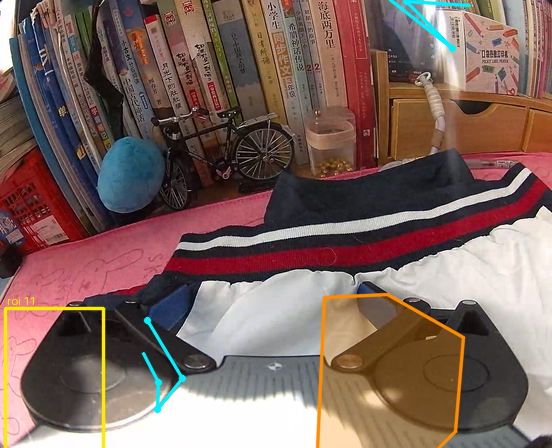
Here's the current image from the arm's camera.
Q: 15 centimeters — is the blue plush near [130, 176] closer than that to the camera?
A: No.
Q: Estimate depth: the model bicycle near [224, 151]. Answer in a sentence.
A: The camera is separated from the model bicycle near [224, 151] by 26.4 centimeters.
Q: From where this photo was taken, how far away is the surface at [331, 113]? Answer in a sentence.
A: The surface at [331, 113] lies at roughly 24.4 centimeters from the camera.
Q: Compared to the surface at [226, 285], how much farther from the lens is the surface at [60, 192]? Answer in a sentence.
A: Relative to the surface at [226, 285], the surface at [60, 192] is further back by 8.0 centimeters.
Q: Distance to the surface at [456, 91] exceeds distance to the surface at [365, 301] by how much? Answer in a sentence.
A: The extra depth of the surface at [456, 91] over the surface at [365, 301] is 8.2 centimeters.
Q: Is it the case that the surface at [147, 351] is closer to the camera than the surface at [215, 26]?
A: Yes.
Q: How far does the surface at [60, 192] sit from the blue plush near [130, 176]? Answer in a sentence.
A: The segment joining the blue plush near [130, 176] and the surface at [60, 192] has a length of 12.3 centimeters.
